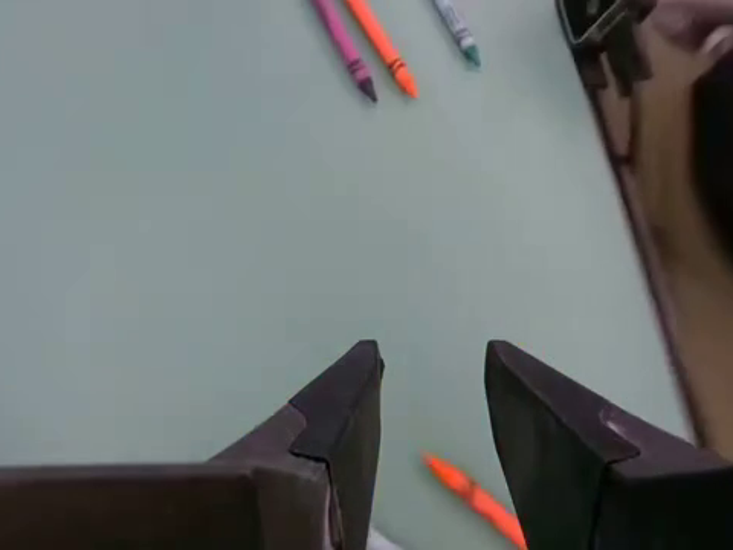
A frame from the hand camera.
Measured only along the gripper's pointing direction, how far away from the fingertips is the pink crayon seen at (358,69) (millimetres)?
The pink crayon seen at (358,69): 191 millimetres.

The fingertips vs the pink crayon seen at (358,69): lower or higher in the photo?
In the photo, the fingertips appear lower than the pink crayon seen at (358,69).

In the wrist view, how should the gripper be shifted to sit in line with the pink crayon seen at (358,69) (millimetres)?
You'd go 27 millimetres left and 71 millimetres up.

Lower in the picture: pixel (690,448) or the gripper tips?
Pixel (690,448) is lower in the picture.

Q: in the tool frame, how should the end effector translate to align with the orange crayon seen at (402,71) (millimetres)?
You'd go 3 millimetres left and 70 millimetres up.

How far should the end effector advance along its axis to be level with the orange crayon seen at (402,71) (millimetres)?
That'd be 194 millimetres.

